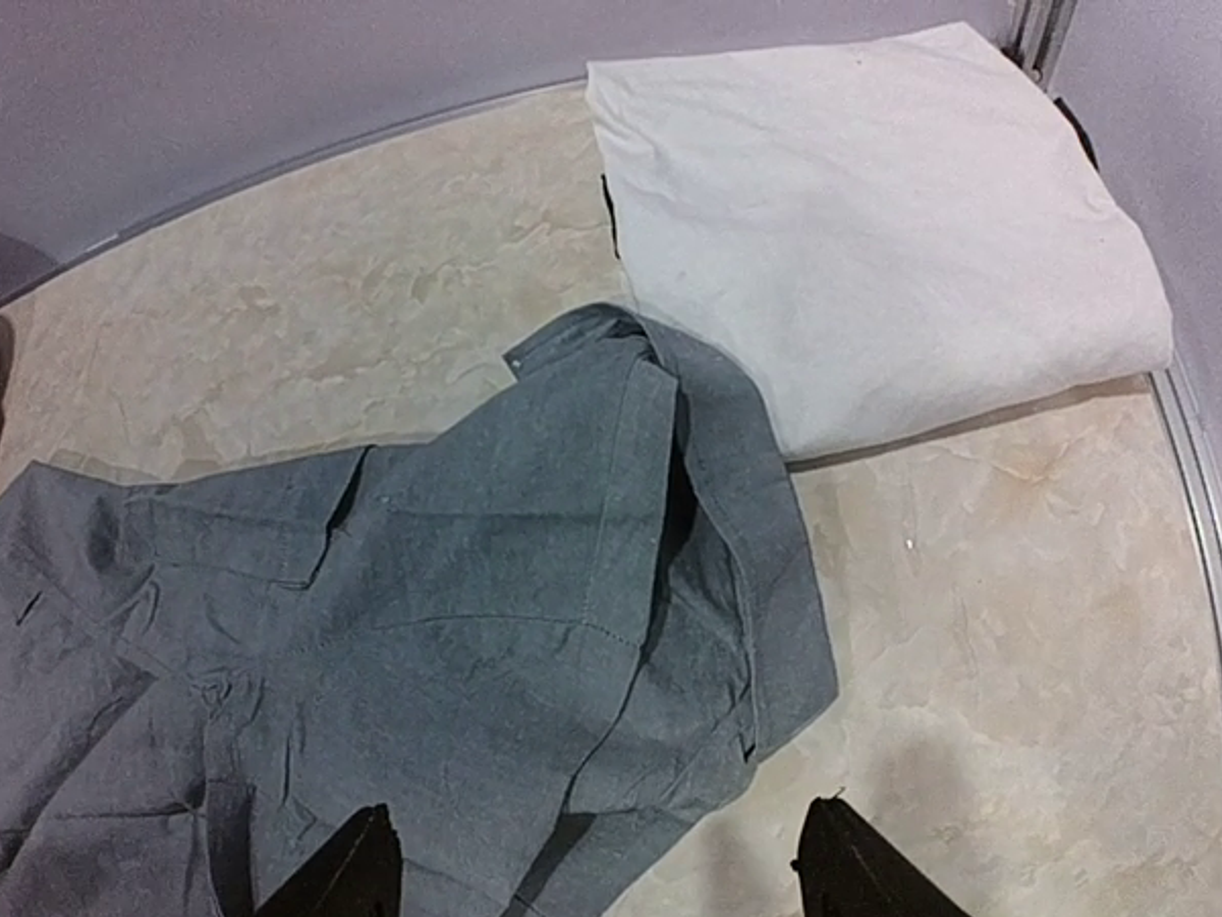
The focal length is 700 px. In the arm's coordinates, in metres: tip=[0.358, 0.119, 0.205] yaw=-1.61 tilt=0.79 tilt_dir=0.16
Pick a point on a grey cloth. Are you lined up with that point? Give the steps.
Grey cloth: at (532, 630)
Going straight down, the gripper lands at: (688, 767)
Error right in the picture ≈ -0.061 m
Error up in the picture ≈ 0.058 m
Picture right, in the arm's axes = (cos(yaw), sin(yaw)) = (cos(-1.61), sin(-1.61)) = (-0.039, -0.999)
Picture up, in the arm's axes = (-sin(yaw), cos(yaw)) = (0.999, -0.039)
Move = error right × picture right + error up × picture up = -0.061 × (-0.039, -0.999) + 0.058 × (0.999, -0.039) = (0.060, 0.059) m
New position = tip + move = (0.358, 0.119) + (0.060, 0.059) = (0.418, 0.178) m
Distance to move = √(0.060² + 0.059²) = 0.084 m
Lined up (within 0.02 m)? 0.084 ≥ 0.02, so no
